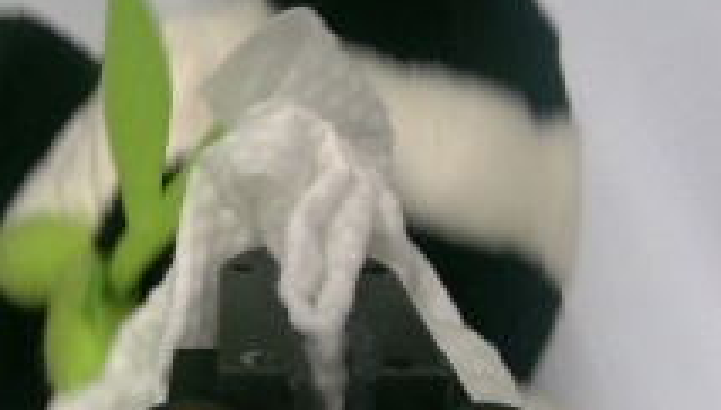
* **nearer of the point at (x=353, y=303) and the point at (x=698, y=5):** The point at (x=353, y=303)
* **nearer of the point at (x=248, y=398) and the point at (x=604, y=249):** The point at (x=248, y=398)
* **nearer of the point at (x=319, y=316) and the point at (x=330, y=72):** The point at (x=319, y=316)
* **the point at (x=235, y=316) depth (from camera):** 9 centimetres
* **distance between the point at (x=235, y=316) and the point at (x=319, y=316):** 1 centimetre
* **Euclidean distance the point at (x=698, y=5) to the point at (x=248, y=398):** 30 centimetres
